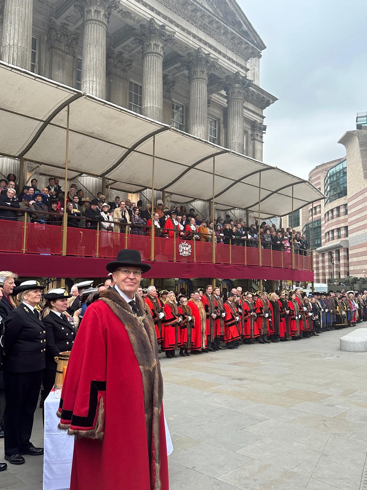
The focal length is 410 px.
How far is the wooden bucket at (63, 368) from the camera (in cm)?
430.5
